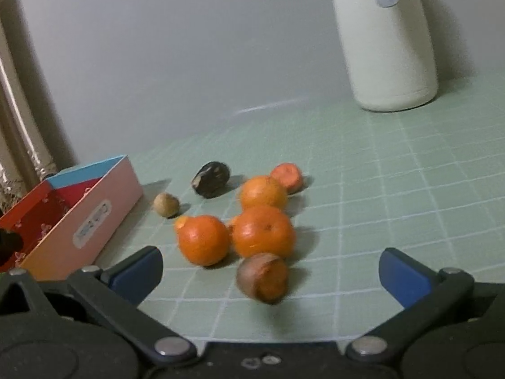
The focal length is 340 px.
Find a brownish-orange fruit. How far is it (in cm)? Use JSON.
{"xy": [265, 277], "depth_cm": 18.9}
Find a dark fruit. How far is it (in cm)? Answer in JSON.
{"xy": [211, 178], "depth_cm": 34.8}
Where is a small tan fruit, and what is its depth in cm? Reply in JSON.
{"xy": [166, 204], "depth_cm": 33.4}
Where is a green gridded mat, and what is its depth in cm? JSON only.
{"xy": [460, 189], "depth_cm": 23.8}
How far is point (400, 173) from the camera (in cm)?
29.0
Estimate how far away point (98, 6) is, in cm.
58.6
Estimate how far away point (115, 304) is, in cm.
7.1
